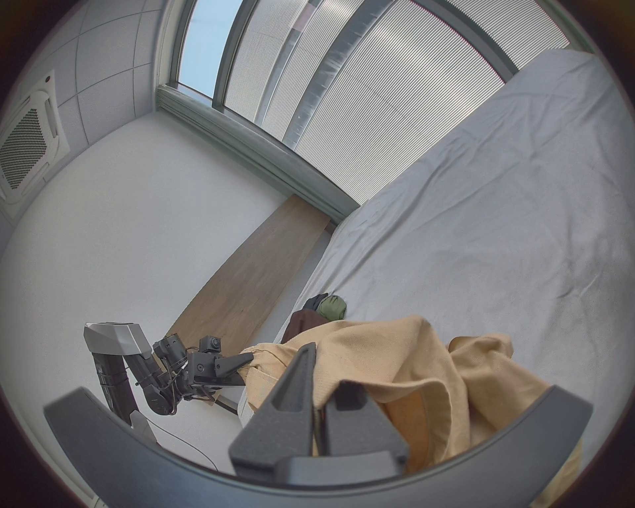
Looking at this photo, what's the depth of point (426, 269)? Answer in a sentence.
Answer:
I'd estimate 0.323 m.
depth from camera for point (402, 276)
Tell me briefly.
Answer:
0.377 m.
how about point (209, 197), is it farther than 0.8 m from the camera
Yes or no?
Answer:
Yes
